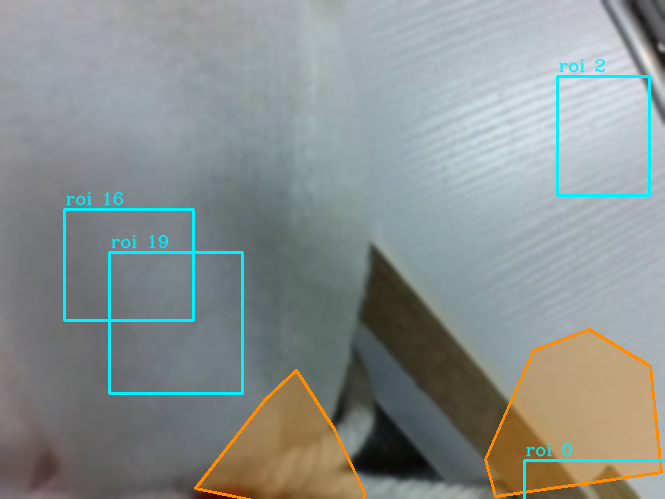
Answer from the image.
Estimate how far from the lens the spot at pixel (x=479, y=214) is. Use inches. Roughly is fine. 6
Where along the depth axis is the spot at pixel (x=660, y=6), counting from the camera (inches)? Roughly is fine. 6
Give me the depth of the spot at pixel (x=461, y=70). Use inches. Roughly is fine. 6
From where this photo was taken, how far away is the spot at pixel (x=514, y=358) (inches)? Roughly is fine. 6
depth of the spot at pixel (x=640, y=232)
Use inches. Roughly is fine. 6
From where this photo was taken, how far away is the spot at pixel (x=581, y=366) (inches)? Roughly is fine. 6
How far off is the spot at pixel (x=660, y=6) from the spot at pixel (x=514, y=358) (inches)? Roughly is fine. 6
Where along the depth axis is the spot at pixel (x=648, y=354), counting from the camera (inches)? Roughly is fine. 6
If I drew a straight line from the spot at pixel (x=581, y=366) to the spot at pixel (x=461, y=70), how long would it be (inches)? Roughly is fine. 5
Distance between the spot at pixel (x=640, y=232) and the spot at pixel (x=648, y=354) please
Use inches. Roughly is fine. 2
